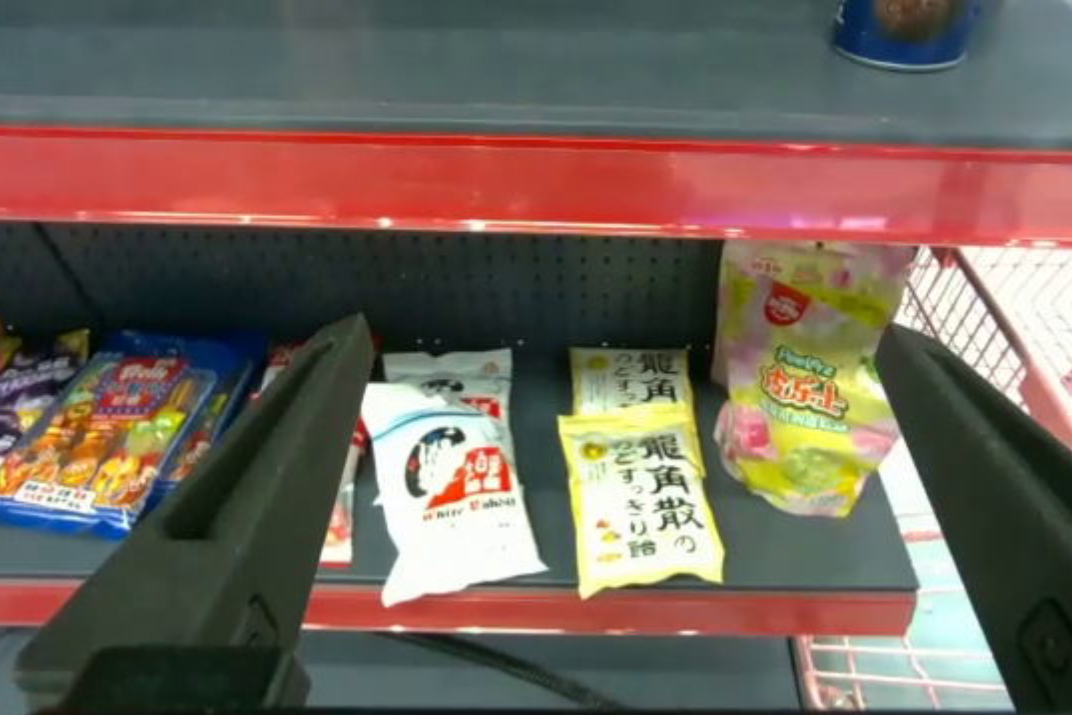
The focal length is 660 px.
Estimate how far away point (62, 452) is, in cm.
53.9
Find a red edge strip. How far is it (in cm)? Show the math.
Pixel: (468, 182)
Endpoints: (579, 233), (582, 139)
Span in pixels = √((582 - 579)² + (233 - 139)²) = 94 px
Physical span ≈ 3.4 cm
Distance from the camera = focal length · physical span / span in pixels = 660 · 3.4 / 94 = 23.9 cm
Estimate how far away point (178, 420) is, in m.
0.560
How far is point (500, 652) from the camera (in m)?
0.761
